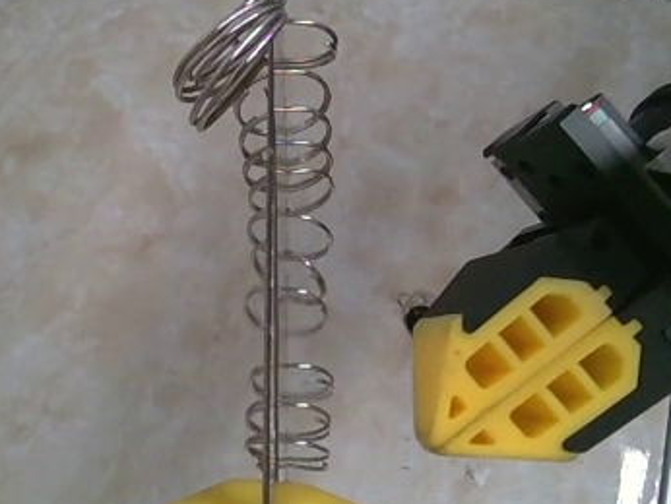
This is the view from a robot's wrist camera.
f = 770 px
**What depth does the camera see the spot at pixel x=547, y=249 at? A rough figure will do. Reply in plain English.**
About 21 cm.

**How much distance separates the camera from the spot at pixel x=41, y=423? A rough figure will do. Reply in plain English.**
The depth is 46 cm.

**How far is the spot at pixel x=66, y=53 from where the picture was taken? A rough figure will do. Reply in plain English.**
Close to 62 cm.

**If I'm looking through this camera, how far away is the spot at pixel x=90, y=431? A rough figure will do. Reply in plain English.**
Roughly 46 cm from the viewpoint.

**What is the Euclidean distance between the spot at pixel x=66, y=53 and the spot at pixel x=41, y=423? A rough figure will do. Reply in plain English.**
It's about 32 cm.

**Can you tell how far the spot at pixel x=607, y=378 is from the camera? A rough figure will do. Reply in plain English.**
The depth is 22 cm.

